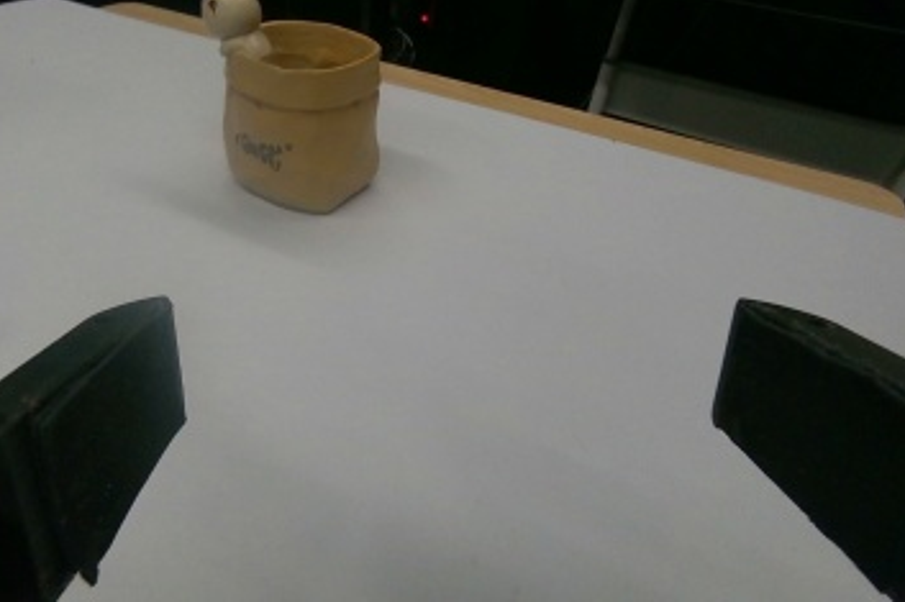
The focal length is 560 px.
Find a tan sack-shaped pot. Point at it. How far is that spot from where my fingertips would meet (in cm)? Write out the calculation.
Where the fingertips would meet: at (439, 337), depth ≈ 11.2 cm
Tan sack-shaped pot: at (301, 106), depth ≈ 25.6 cm
Forward = object depth − fingertip depth = 25.6 − 11.2 = 14.4 cm
Right of the fingertips ≈ -5.2 cm
Down from the fingertips ≈ -9.6 cm
Distance = √(forward² + right² + down²) = √(14.4² + (-5.2)² + (-9.6)²) = 18.1 cm
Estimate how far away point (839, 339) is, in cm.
7.4
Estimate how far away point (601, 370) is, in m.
0.221
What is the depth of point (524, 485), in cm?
18.1
